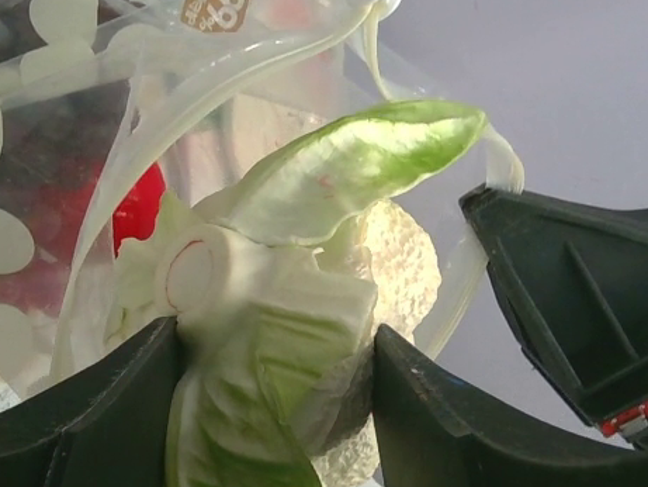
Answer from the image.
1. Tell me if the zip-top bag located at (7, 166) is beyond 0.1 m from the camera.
Yes
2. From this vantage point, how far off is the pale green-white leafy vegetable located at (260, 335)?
Around 0.125 m
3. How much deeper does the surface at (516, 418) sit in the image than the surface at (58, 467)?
Around 0.021 m
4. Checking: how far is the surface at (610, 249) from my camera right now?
Around 0.192 m
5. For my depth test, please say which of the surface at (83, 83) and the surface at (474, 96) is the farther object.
The surface at (474, 96)
